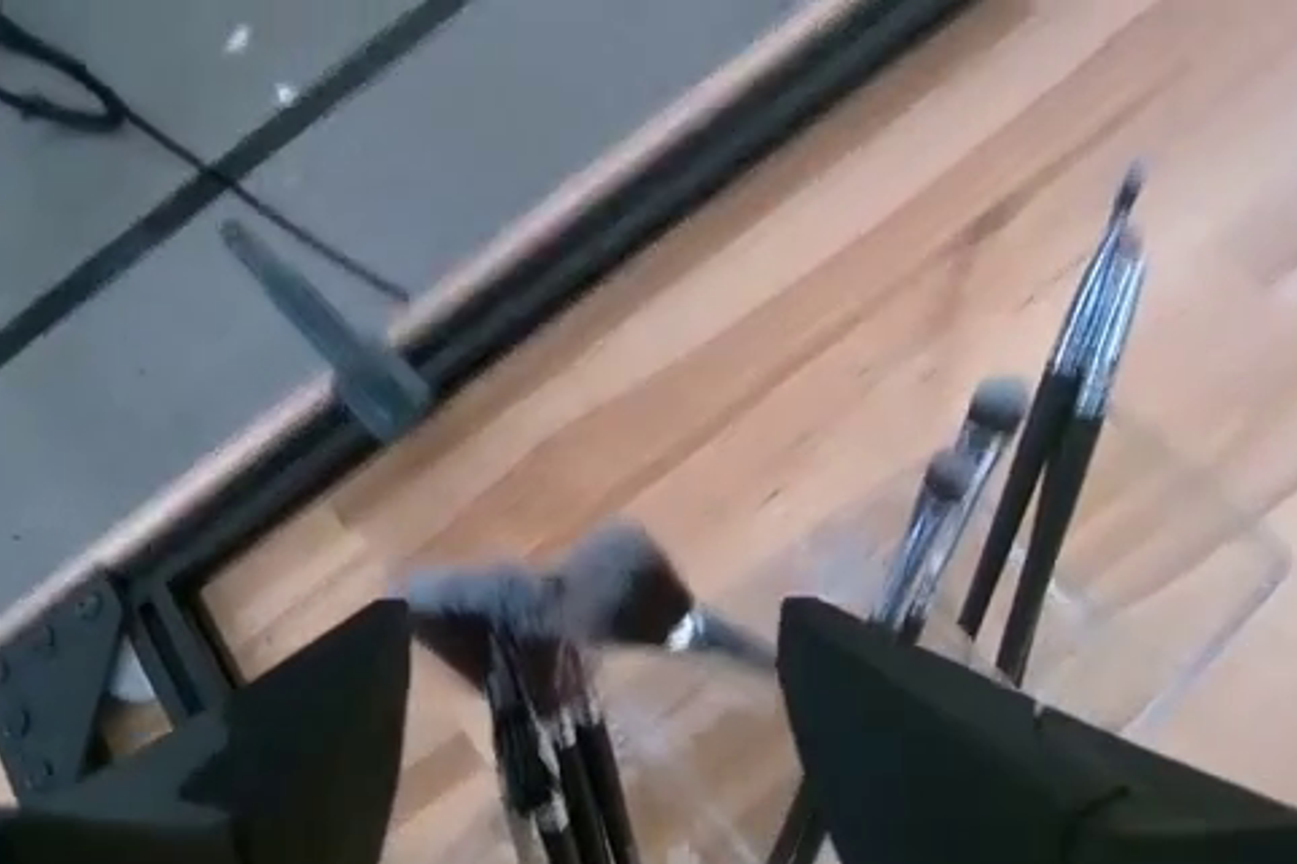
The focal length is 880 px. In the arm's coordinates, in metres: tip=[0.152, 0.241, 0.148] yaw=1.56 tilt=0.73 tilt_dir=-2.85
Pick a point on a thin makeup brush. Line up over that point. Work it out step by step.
Thin makeup brush: pixel (1058, 388)
Where the gripper would land: (701, 733)
Gap right in the image ≈ 0.082 m
Gap up in the image ≈ 0.060 m
Image right, in the arm's axes = (cos(yaw), sin(yaw)) = (cos(1.56), sin(1.56)) = (0.011, 1.000)
Image up, in the arm's axes = (-sin(yaw), cos(yaw)) = (-1.000, 0.011)
Move = gap right * image right + gap up * image up = 0.082 * (0.011, 1.000) + 0.060 * (-1.000, 0.011) = (-0.059, 0.083) m
Goal = tip + move = (0.152, 0.241) + (-0.059, 0.083) = (0.093, 0.324) m
Length of the move = sqrt((-0.059)^2 + 0.083^2) = 0.102 m
Lined up before moving (within 0.02 m)? 0.102 >= 0.02, so no
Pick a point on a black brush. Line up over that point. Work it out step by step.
Black brush: pixel (633, 604)
Where the gripper would land: (701, 733)
Gap right in the image ≈ -0.004 m
Gap up in the image ≈ 0.016 m
Image right, in the arm's axes = (cos(yaw), sin(yaw)) = (cos(1.56), sin(1.56)) = (0.011, 1.000)
Image up, in the arm's axes = (-sin(yaw), cos(yaw)) = (-1.000, 0.011)
Move = gap right * image right + gap up * image up = -0.004 * (0.011, 1.000) + 0.016 * (-1.000, 0.011) = (-0.016, -0.004) m
Goal = tip + move = (0.152, 0.241) + (-0.016, -0.004) = (0.136, 0.237) m
Length of the move = sqrt((-0.016)^2 + (-0.004)^2) = 0.016 m
Lined up before moving (within 0.02 m)? 0.016 < 0.02, so yes
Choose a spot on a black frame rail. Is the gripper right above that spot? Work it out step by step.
Black frame rail: pixel (135, 606)
Where the gripper would land: (701, 733)
Gap right in the image ≈ -0.182 m
Gap up in the image ≈ 0.042 m
Image right, in the arm's axes = (cos(yaw), sin(yaw)) = (cos(1.56), sin(1.56)) = (0.011, 1.000)
Image up, in the arm's axes = (-sin(yaw), cos(yaw)) = (-1.000, 0.011)
Move = gap right * image right + gap up * image up = -0.182 * (0.011, 1.000) + 0.042 * (-1.000, 0.011) = (-0.044, -0.182) m
Goal = tip + move = (0.152, 0.241) + (-0.044, -0.182) = (0.108, 0.059) m
Length of the move = sqrt((-0.044)^2 + (-0.182)^2) = 0.187 m
Lined up (within 0.02 m)? 0.187 >= 0.02, so no
